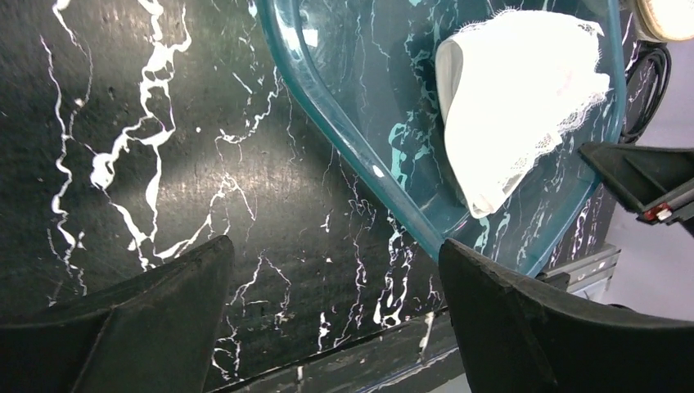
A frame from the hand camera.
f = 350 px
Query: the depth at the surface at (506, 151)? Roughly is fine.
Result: 33 centimetres
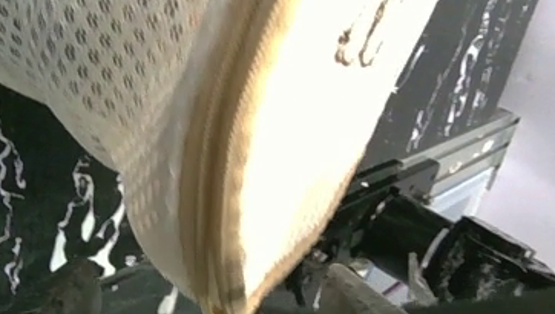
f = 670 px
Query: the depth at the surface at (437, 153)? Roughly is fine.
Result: 63 centimetres
